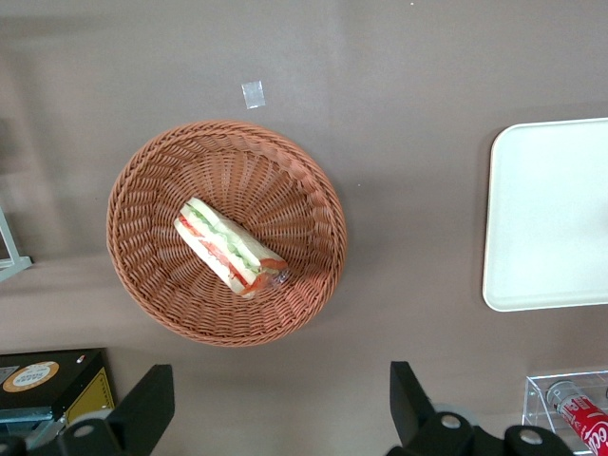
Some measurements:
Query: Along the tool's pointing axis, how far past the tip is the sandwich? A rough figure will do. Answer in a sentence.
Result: I'd say 9 inches.
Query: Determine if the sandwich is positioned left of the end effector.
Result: yes
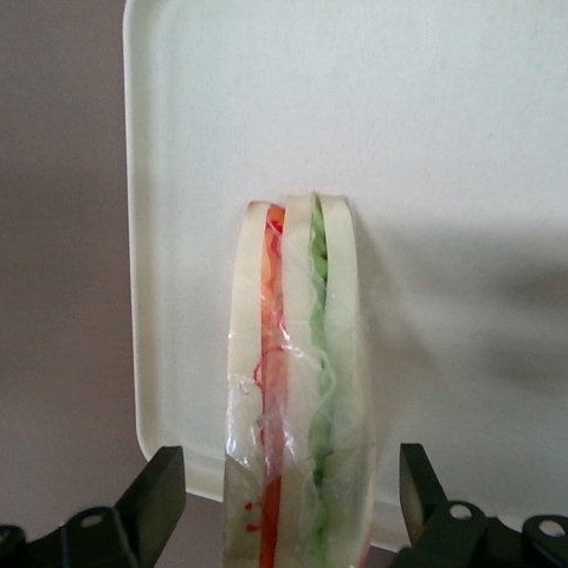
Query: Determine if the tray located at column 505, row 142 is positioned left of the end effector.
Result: no
